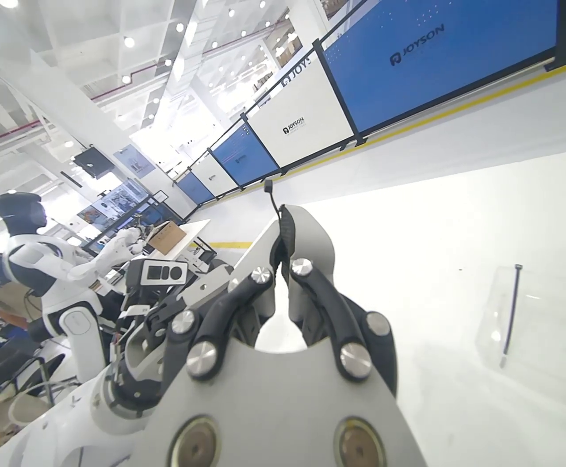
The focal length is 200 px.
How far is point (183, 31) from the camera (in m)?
4.18
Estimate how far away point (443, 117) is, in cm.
172.3
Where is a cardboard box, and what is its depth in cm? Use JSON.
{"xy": [168, 234], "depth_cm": 153.3}
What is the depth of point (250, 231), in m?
2.42
